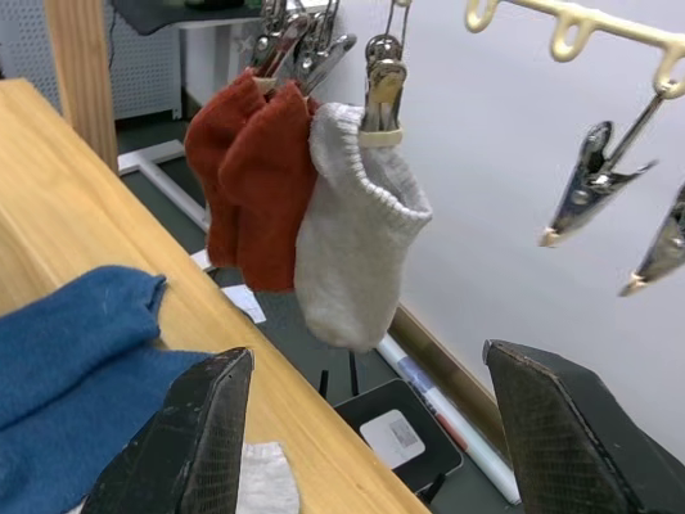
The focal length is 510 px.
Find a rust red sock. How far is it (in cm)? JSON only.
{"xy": [266, 172], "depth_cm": 31.5}
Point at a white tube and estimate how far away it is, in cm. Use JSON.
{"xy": [480, 450], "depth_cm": 111.5}
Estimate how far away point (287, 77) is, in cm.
29.4
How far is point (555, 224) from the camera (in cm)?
26.2
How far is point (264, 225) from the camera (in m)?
0.349
